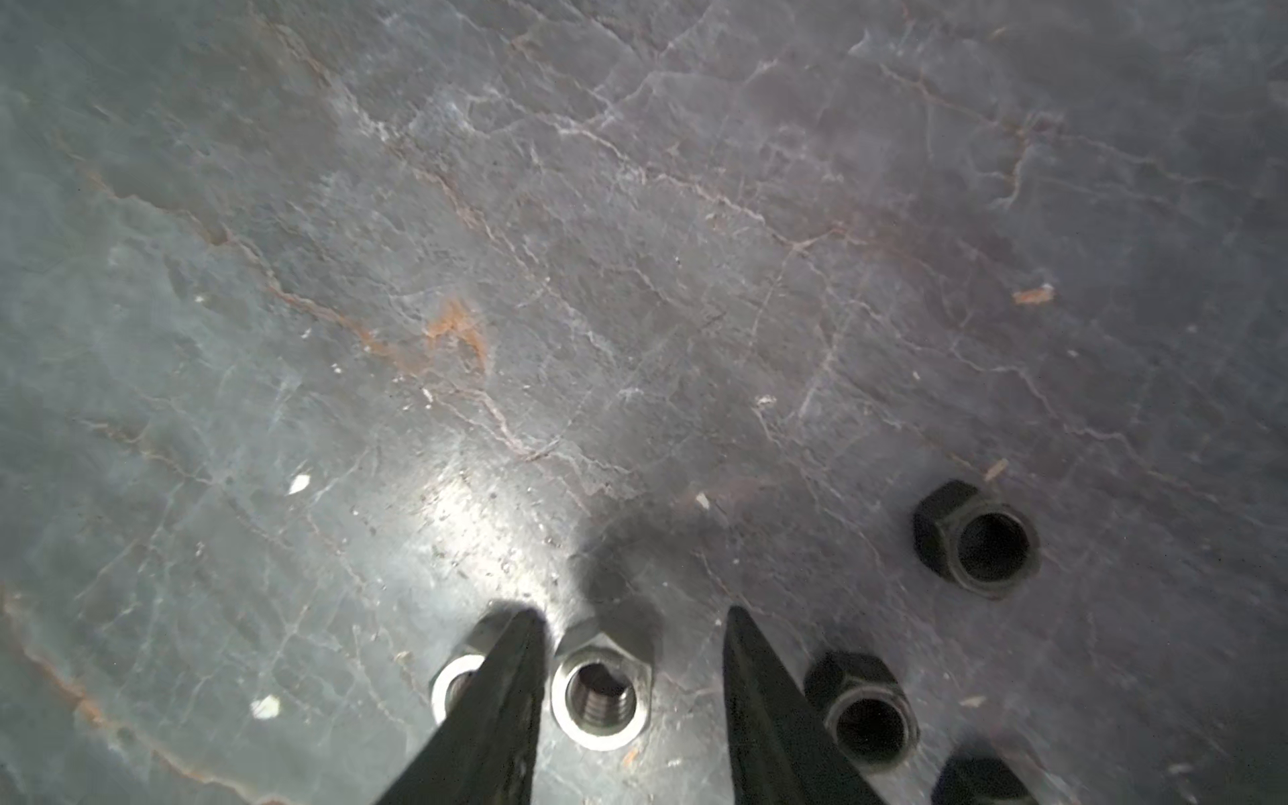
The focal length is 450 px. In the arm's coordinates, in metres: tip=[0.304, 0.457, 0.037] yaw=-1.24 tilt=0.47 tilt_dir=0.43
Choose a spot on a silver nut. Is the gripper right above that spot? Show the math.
Silver nut: at (598, 697)
Where the gripper would land: (640, 602)
Offset right in the image: about -0.011 m
Offset up in the image: about -0.022 m
Image right, in the arm's axes = (cos(yaw), sin(yaw)) = (cos(-1.24), sin(-1.24)) = (0.325, -0.946)
Image up, in the arm's axes = (-sin(yaw), cos(yaw)) = (0.946, 0.325)
Move = offset right * image right + offset up * image up = -0.011 * (0.325, -0.946) + (-0.022) * (0.946, 0.325) = (-0.024, 0.003) m
New position = tip + move = (0.304, 0.457) + (-0.024, 0.003) = (0.280, 0.460) m
Distance to move = sqrt((-0.024)^2 + 0.003^2) = 0.024 m
Lined up (within 0.02 m)? 0.024 >= 0.02, so no
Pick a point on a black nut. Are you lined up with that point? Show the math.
Black nut: at (865, 707)
Where the gripper would land: (640, 602)
Offset right in the image: about 0.054 m
Offset up in the image: about -0.019 m
Image right, in the arm's axes = (cos(yaw), sin(yaw)) = (cos(-1.24), sin(-1.24)) = (0.325, -0.946)
Image up, in the arm's axes = (-sin(yaw), cos(yaw)) = (0.946, 0.325)
Move = offset right * image right + offset up * image up = 0.054 * (0.325, -0.946) + (-0.019) * (0.946, 0.325) = (0.000, -0.057) m
New position = tip + move = (0.304, 0.457) + (0.000, -0.057) = (0.304, 0.400) m
Distance to move = sqrt(0.000^2 + (-0.057)^2) = 0.057 m
Lined up (within 0.02 m)? 0.057 >= 0.02, so no
